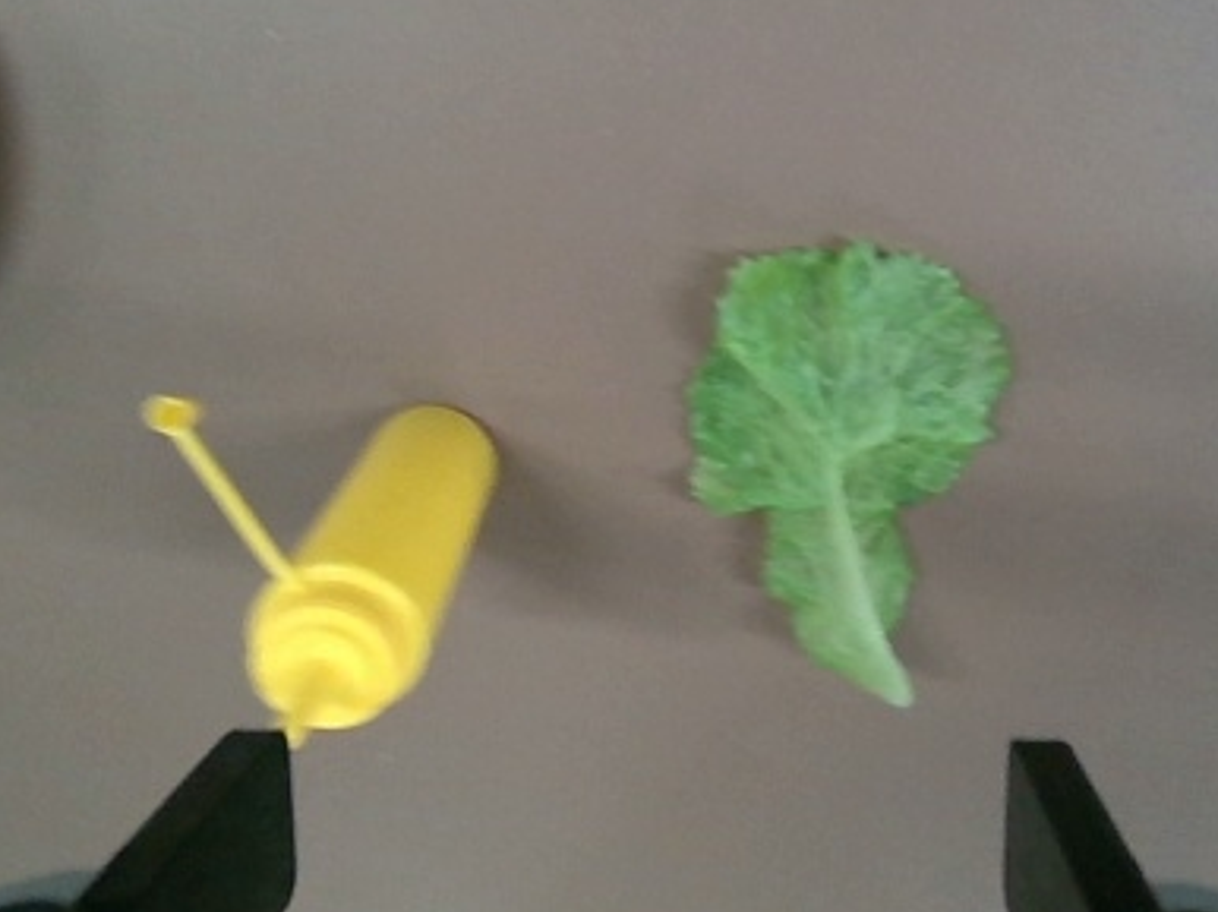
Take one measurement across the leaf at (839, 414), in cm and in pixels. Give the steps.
Actual size ~ 13.9 cm
Endpoints: (782, 602), (889, 252)
Size in pixels = sqrt((889 - 782)**2 + (602 - 252)**2) = 366 px
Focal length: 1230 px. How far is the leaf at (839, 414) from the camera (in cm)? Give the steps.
Distance = focal length * actual size / size in pixels = 1230 * 13.9 / 366 = 46.7 cm
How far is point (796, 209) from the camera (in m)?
0.45
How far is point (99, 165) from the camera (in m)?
0.44
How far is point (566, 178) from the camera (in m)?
0.44
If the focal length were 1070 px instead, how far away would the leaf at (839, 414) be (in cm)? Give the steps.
Distance = focal length * actual size / size in pixels = 1070 * 13.9 / 366 = 40.6 cm
